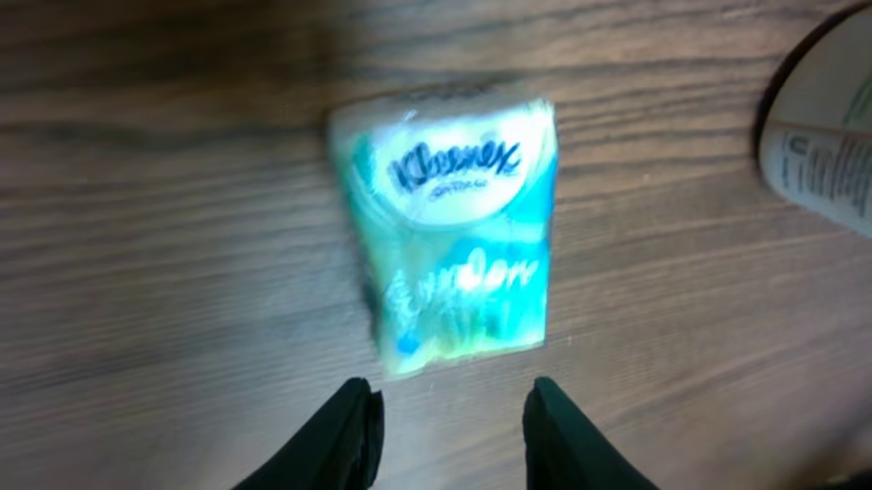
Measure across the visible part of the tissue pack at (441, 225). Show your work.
Actual size ≈ 5.0 cm
Opposite edges: (357, 245), (553, 199)
Size in the image = √((553 - 357)² + (245 - 199)²) = 201 px
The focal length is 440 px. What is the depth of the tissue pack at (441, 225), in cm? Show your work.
Depth = focal length × actual size / size in the image = 440 × 5.0 / 201 = 10.9 cm
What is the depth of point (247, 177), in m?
0.116
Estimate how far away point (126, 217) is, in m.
0.113
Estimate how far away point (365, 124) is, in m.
0.095
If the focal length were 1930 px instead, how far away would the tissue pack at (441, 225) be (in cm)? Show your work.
Depth = focal length × actual size / size in the image = 1930 × 5.0 / 201 = 48.0 cm
